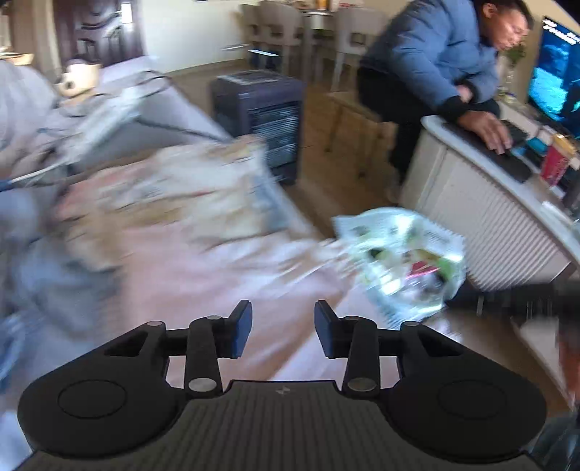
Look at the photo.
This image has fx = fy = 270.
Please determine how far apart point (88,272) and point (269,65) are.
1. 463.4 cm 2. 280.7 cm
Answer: 2
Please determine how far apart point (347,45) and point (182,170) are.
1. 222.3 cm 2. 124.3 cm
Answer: 1
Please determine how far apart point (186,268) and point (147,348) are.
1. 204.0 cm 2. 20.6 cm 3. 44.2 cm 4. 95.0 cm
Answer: 2
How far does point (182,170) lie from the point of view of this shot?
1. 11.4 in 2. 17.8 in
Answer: 1
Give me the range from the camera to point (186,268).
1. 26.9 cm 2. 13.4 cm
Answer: 1
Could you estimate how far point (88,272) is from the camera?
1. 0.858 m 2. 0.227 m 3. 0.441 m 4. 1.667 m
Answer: 2
